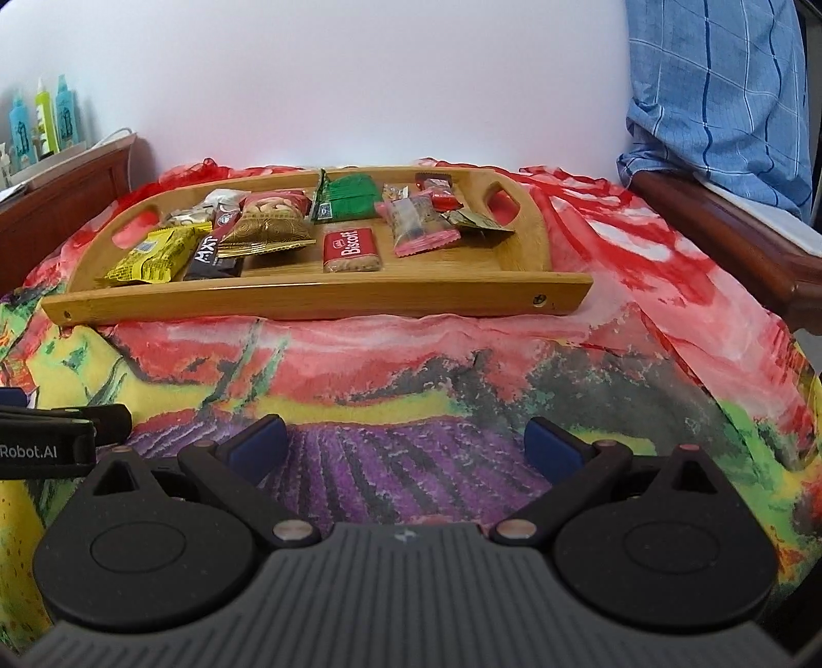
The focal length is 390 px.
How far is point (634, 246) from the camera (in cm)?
31.5
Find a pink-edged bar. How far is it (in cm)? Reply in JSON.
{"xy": [419, 226], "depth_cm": 25.8}
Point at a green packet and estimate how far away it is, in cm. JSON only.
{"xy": [350, 198], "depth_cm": 30.0}
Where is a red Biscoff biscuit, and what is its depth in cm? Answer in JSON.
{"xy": [352, 249], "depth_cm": 24.5}
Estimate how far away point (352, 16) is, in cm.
48.0
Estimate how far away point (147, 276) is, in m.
0.223
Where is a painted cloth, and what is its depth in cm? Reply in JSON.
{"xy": [463, 370], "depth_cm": 18.0}
